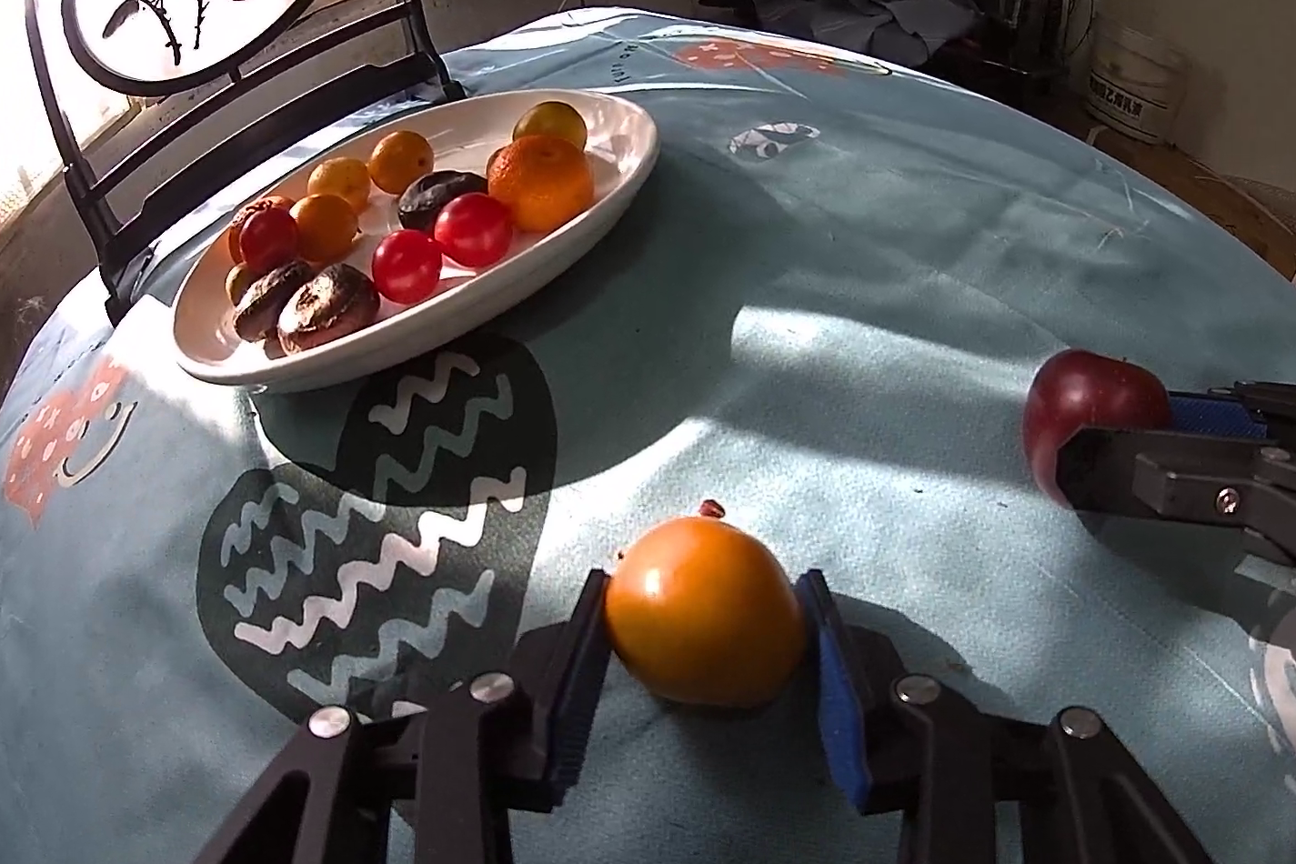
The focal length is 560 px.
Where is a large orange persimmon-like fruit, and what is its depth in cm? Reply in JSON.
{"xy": [705, 620], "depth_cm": 9.3}
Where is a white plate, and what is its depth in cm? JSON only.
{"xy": [463, 132], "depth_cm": 29.4}
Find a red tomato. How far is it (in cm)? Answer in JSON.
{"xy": [473, 226], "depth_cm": 18.8}
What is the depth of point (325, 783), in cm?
5.0
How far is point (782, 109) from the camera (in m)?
0.283
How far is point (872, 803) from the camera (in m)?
0.064
